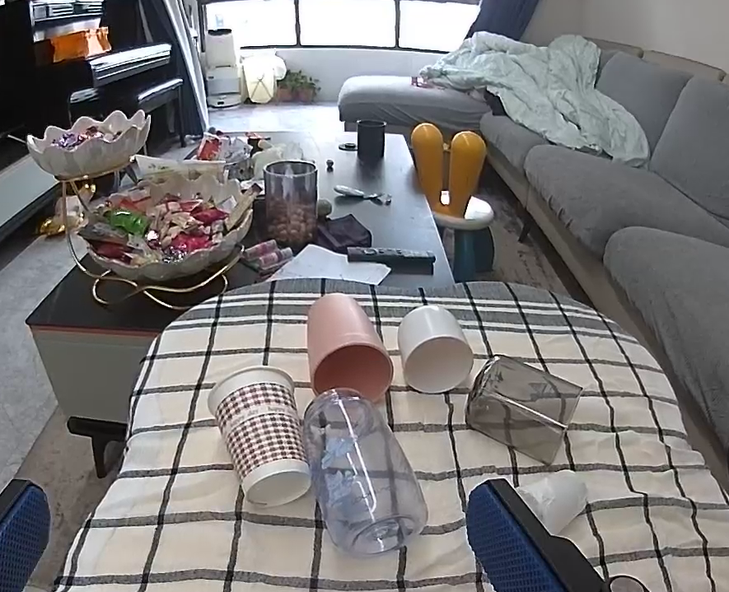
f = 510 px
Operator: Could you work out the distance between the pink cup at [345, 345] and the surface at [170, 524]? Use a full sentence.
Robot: In the real scene, the pink cup at [345, 345] and the surface at [170, 524] are separated by 20.1 centimetres, point to point.
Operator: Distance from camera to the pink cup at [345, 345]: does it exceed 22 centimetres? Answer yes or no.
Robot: yes
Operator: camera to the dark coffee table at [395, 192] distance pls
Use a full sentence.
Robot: The depth of the dark coffee table at [395, 192] is 122.8 centimetres.
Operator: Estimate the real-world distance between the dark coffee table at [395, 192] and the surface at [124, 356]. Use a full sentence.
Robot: The dark coffee table at [395, 192] and the surface at [124, 356] are 77.1 centimetres apart.
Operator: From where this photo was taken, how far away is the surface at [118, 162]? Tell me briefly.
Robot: The camera depth at the surface at [118, 162] is 64.8 centimetres.
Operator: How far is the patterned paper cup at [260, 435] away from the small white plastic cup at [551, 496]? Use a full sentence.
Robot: The patterned paper cup at [260, 435] and the small white plastic cup at [551, 496] are 21.8 centimetres apart.
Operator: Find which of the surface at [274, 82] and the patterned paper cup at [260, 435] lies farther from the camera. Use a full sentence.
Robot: Checking the surface at [274, 82] against the patterned paper cup at [260, 435], the farther from the camera turns out to be the surface at [274, 82].
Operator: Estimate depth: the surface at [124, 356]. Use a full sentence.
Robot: The distance between the lens and the surface at [124, 356] is 69.5 centimetres.
